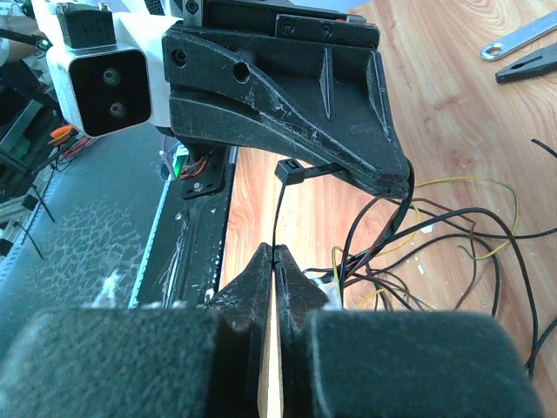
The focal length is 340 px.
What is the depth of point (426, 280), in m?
0.290
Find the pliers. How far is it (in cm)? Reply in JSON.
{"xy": [538, 63], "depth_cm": 34.9}
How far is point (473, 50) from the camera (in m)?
0.420
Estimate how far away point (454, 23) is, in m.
0.465
